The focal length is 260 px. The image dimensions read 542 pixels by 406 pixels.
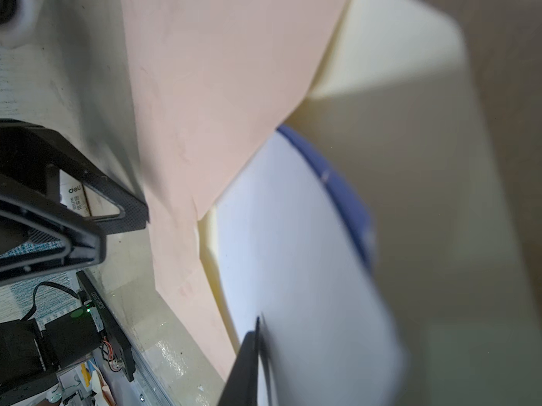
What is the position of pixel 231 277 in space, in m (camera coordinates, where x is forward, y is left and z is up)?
(0.105, 0.016, -0.028)

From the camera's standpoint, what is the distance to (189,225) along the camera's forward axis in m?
0.118

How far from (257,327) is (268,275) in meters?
0.020

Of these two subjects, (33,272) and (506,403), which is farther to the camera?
(33,272)

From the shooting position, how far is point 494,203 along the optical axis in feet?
0.144

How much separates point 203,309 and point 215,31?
0.117 meters

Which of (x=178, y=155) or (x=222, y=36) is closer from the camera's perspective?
(x=222, y=36)

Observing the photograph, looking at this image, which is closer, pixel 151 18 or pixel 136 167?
pixel 151 18

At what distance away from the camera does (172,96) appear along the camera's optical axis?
0.310 feet

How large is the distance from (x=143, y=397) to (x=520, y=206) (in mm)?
427

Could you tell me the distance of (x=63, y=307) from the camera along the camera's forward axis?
43.3 cm

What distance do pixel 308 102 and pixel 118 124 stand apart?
0.423 ft

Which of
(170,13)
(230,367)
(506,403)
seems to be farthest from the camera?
(230,367)

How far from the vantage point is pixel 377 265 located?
2.42 inches

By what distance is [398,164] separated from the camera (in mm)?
52

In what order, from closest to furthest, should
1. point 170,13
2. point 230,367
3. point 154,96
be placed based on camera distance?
1. point 170,13
2. point 154,96
3. point 230,367

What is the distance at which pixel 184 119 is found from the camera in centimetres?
9.3

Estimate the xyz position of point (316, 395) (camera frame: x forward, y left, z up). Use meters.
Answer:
(0.089, -0.015, -0.061)

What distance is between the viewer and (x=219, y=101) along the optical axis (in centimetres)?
7.7

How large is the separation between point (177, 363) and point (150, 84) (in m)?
0.189

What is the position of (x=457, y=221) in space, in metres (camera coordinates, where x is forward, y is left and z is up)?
(0.048, -0.034, -0.003)

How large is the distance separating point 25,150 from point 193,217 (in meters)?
0.108

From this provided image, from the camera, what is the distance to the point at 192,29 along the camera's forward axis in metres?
0.077
